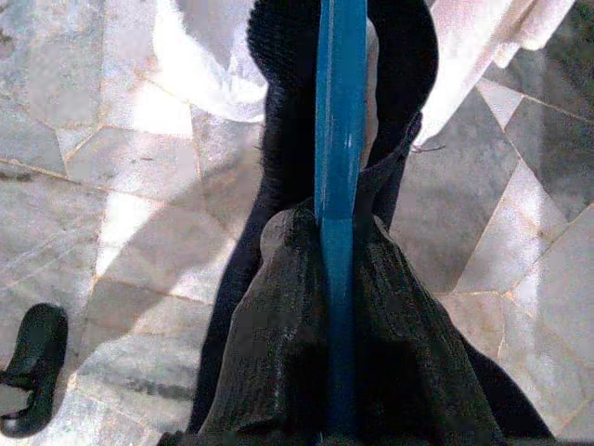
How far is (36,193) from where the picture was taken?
0.671 metres

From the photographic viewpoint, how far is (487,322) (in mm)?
739

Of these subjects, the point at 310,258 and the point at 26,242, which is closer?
the point at 310,258

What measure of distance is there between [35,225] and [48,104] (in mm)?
231

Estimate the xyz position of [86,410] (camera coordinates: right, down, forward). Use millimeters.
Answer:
(-336, 307, 606)

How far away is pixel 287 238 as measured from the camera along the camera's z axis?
7.8 cm

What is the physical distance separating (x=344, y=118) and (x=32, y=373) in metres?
0.702

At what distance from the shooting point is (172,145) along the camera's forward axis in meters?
0.720

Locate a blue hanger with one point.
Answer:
(336, 186)

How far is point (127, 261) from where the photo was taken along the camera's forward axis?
66.5 centimetres

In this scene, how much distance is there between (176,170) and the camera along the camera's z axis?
71.1 cm

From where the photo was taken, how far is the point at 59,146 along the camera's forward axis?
27.32 inches

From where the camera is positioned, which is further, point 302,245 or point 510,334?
point 510,334

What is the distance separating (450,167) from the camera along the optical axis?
2.578 feet

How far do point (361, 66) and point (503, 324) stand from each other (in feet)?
2.655

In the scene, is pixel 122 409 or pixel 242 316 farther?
pixel 122 409

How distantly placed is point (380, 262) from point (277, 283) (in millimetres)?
20

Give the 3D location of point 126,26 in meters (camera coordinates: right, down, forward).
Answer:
(-0.343, -0.390, 0.765)
